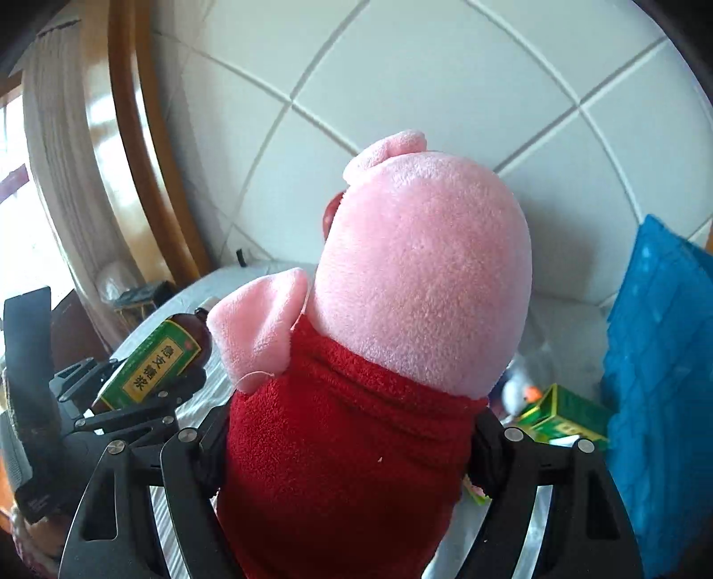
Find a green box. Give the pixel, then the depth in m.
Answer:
(561,414), 0.246 m

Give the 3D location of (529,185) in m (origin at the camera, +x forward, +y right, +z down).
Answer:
(0.412, 0.338, -0.223)

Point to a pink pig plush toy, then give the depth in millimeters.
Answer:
(401, 311), 80 millimeters

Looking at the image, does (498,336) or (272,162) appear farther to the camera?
(272,162)

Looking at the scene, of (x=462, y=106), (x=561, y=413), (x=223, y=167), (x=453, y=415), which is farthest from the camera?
(x=223, y=167)

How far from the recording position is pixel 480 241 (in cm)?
7.7

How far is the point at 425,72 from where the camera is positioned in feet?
1.19

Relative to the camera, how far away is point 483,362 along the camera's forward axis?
0.08 metres

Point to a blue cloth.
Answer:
(659,378)

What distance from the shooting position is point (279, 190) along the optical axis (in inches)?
26.69

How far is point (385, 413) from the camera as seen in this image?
76 millimetres

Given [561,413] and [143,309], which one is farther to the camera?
[143,309]

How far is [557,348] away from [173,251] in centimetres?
117.2

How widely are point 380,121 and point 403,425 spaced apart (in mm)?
562

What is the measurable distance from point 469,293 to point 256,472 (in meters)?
0.09

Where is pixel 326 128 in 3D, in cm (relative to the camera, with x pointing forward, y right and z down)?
(52.1, -5.8, -38.5)

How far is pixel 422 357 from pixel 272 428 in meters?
0.05

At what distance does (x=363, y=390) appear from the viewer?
80mm

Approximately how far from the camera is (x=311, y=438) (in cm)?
7.5

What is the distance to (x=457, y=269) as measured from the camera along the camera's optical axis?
0.08m
